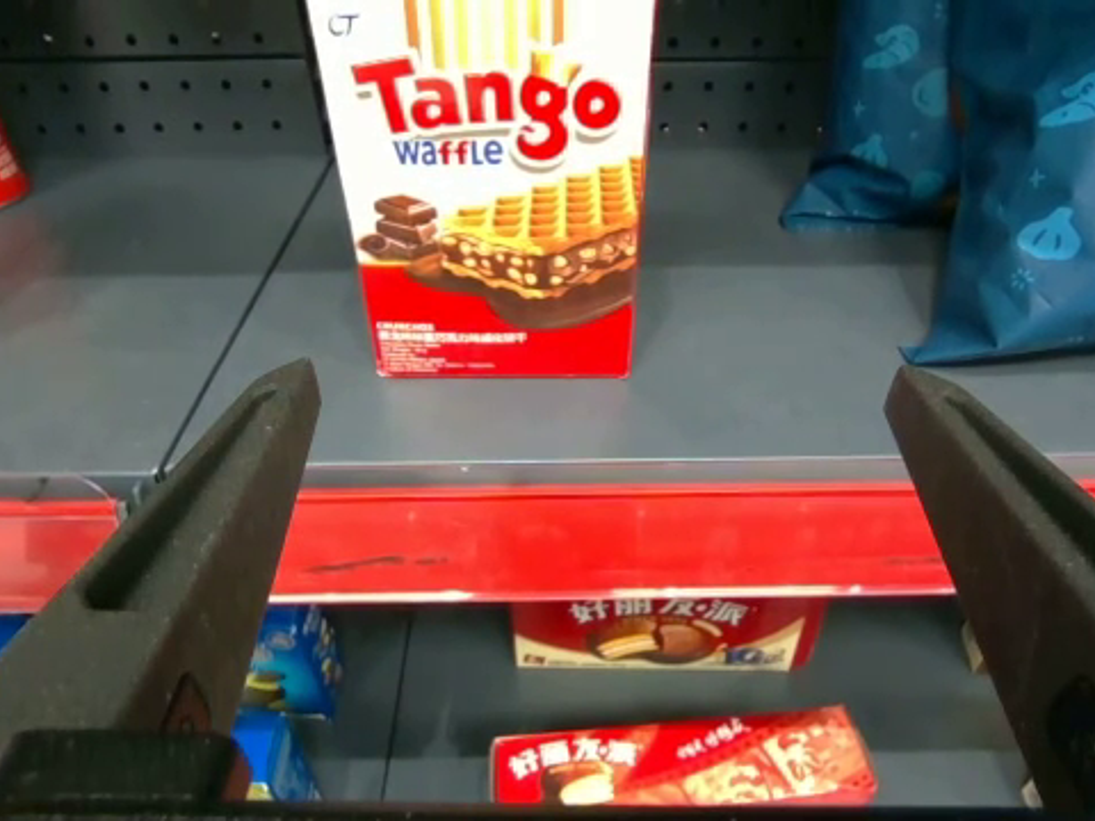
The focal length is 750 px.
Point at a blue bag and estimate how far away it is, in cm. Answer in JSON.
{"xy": [886, 163], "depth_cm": 38.4}
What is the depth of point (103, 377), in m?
0.301
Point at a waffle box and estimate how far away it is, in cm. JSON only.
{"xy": [484, 90], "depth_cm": 23.9}
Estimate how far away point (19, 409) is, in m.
0.285
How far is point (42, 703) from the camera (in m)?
0.064
